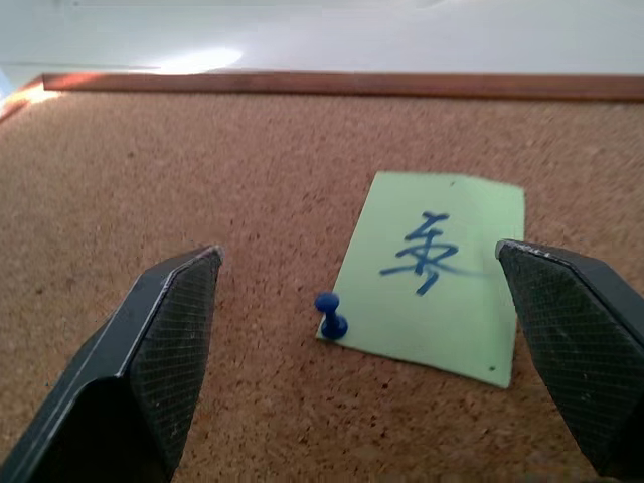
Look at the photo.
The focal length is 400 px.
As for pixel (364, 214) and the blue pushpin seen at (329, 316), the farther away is pixel (364, 214).
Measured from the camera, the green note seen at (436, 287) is 117 mm away.
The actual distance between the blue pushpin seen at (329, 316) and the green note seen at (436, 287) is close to 34 mm.
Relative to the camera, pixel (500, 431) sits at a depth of 90 mm.
